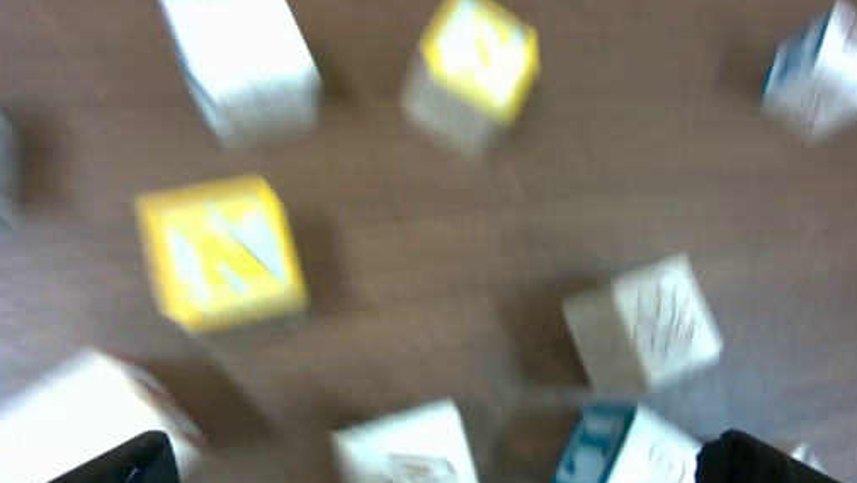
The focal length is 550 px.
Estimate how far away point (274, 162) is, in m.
0.170
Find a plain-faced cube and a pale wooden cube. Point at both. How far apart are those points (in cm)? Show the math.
Plain-faced cube: pixel (641, 325), depth ~ 15.6 cm
Pale wooden cube: pixel (249, 65), depth ~ 14.4 cm
Difference in the image plane ~ 12.7 cm
Depth difference = 15.6 - 14.4 = 1.2 cm
Distance = sqrt(difference in the image plane**2 + depth difference**2) = sqrt(12.7**2 + 1.2**2) = 12.8 cm
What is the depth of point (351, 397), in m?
0.158
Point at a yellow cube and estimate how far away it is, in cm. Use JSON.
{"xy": [221, 262], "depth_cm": 12.8}
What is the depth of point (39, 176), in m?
0.150
